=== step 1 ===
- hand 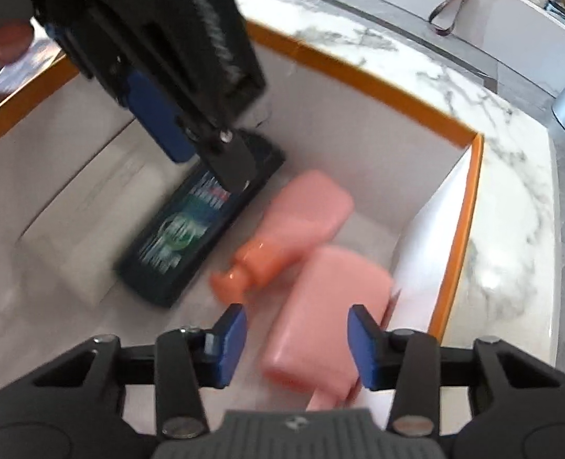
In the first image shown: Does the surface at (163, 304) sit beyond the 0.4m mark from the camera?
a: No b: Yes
a
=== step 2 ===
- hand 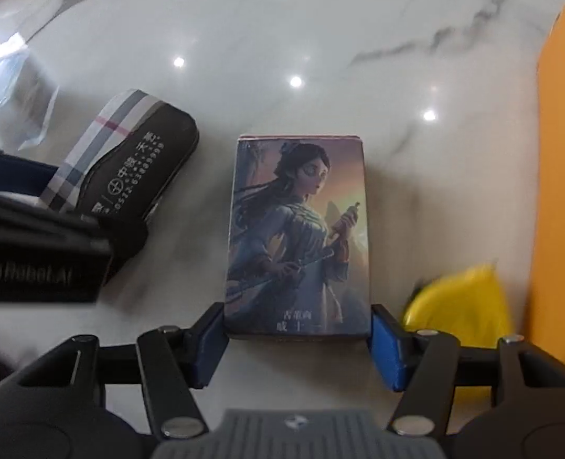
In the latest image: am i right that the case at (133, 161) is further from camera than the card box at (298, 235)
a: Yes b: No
a
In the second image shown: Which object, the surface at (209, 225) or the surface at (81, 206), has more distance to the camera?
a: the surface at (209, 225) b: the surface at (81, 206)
a
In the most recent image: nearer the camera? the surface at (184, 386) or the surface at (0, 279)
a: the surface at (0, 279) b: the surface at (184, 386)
b
